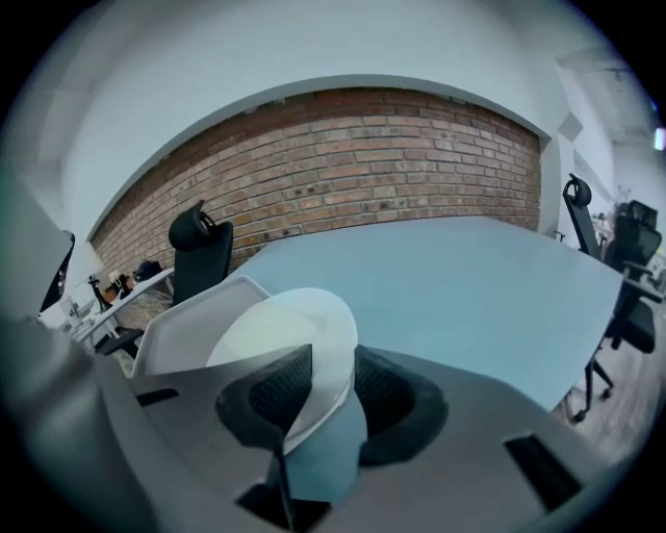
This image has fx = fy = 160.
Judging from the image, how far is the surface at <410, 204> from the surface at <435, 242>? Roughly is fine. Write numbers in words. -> four hundred twenty-one millimetres
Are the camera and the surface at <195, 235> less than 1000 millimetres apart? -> yes
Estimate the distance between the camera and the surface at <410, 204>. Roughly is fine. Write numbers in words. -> seven hundred thirty-three millimetres
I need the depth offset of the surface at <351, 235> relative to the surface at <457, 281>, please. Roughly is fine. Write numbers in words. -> three hundred ninety millimetres
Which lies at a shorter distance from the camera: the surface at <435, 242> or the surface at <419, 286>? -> the surface at <419, 286>
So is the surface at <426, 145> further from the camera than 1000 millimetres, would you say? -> no
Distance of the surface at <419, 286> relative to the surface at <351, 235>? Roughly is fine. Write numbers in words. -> four hundred nineteen millimetres
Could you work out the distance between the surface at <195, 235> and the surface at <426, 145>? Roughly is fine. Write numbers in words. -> one thousand one hundred forty-nine millimetres
